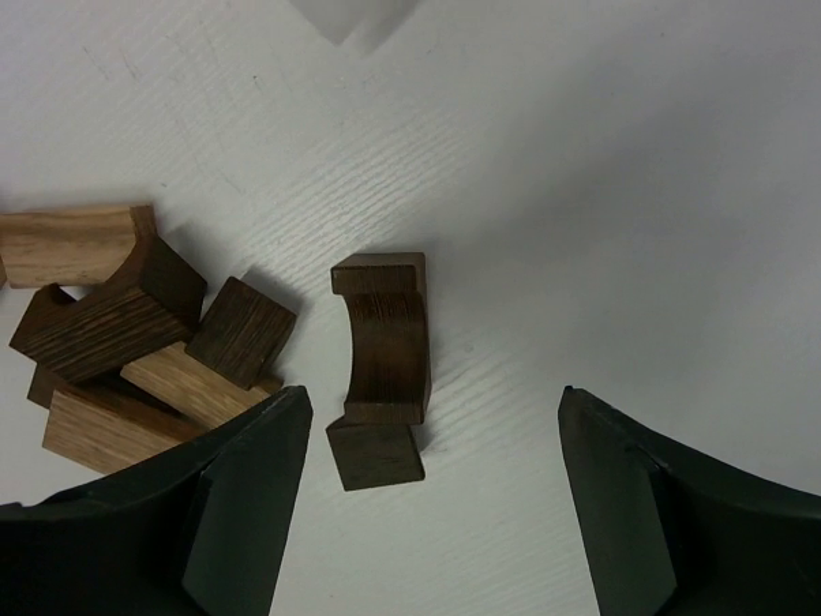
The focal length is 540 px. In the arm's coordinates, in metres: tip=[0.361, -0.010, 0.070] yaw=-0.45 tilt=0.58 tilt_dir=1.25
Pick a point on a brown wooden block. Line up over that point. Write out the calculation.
Brown wooden block: at (243, 333)
Going straight down, the gripper lands at: (448, 329)
Error right in the image ≈ -0.078 m
Error up in the image ≈ 0.001 m
Image right, in the arm's axes = (cos(yaw), sin(yaw)) = (cos(-0.45), sin(-0.45)) = (0.900, -0.435)
Image up, in the arm's axes = (-sin(yaw), cos(yaw)) = (0.435, 0.900)
Move = error right * image right + error up * image up = -0.078 * (0.900, -0.435) + 0.001 * (0.435, 0.900) = (-0.070, 0.035) m
New position = tip + move = (0.361, -0.010) + (-0.070, 0.035) = (0.291, 0.025) m
Length of the move = sqrt((-0.070)^2 + 0.035^2) = 0.078 m
Lined up before moving (within 0.02 m)? 0.078 >= 0.02, so no
